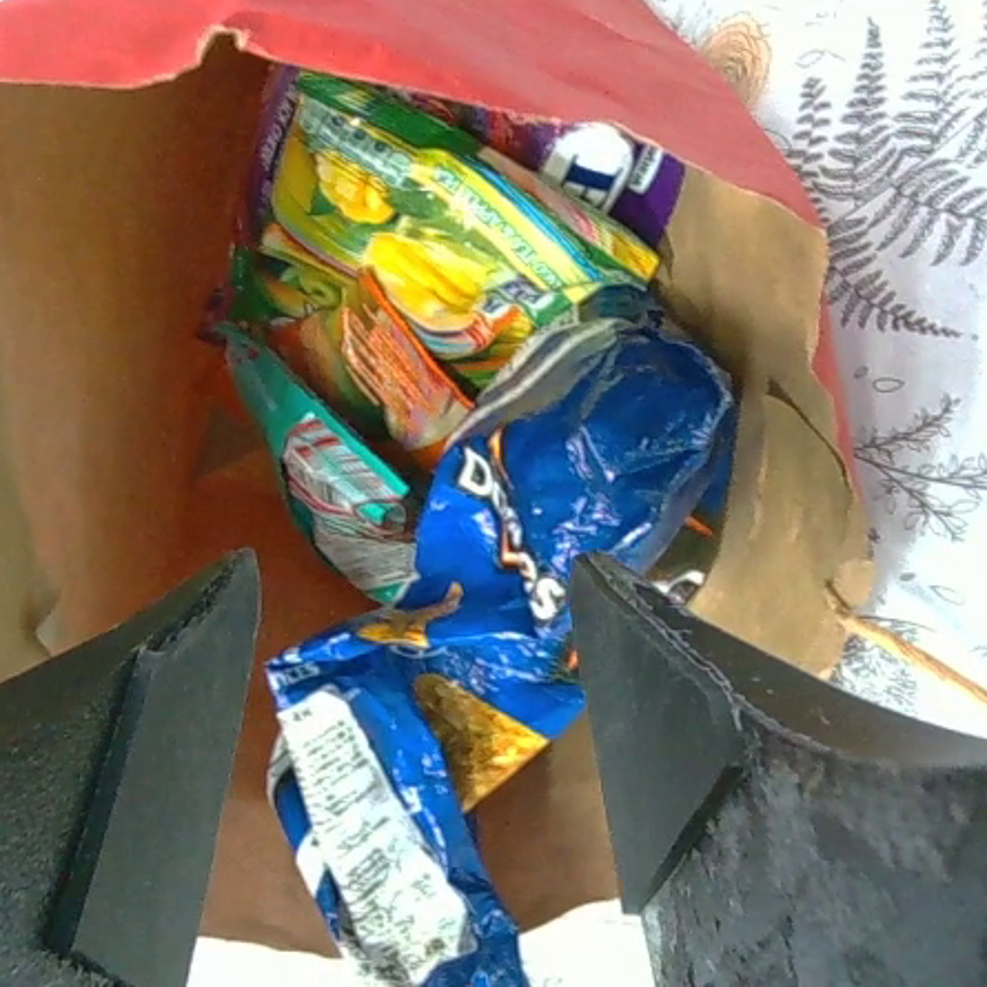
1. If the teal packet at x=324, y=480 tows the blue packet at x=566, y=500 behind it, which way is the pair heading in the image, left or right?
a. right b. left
b.
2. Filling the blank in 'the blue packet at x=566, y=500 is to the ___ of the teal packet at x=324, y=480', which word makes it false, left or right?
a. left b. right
a.
